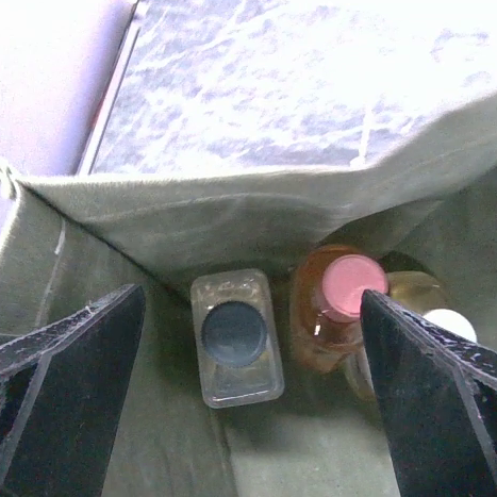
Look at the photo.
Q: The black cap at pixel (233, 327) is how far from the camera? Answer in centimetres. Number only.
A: 21.9
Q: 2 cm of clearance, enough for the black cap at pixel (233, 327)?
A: No.
